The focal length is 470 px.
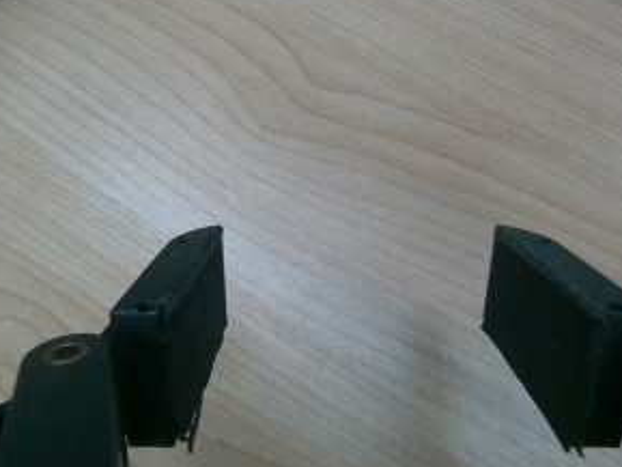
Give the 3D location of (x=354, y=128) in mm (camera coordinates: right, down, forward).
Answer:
(14, -35, 155)

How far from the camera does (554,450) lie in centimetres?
11.8

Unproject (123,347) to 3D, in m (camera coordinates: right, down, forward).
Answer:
(-0.027, 0.016, 0.068)

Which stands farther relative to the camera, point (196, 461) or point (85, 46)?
point (85, 46)

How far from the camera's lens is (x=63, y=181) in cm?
14.7

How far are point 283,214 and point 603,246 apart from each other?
98mm

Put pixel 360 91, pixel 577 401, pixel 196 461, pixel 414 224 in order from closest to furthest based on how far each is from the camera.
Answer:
pixel 577 401
pixel 196 461
pixel 414 224
pixel 360 91

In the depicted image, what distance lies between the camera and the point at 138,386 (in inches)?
2.74

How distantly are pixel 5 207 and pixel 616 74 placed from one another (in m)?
0.212

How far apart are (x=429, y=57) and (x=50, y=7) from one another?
14.4 centimetres

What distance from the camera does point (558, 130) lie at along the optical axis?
0.512 ft

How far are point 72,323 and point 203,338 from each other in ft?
0.213

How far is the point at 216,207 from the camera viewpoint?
0.144 m

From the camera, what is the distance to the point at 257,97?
160 millimetres

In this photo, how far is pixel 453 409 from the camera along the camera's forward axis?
0.122m

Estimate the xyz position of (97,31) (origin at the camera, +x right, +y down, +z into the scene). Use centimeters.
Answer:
(-7.8, -7.5, 17.2)

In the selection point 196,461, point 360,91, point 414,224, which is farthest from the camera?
point 360,91

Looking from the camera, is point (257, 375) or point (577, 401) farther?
point (257, 375)

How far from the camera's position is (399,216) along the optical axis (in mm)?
143

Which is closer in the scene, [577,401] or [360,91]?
[577,401]

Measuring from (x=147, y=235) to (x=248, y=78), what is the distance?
6.6cm

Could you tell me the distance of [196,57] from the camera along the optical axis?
0.167m

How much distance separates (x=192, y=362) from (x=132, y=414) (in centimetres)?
1.2
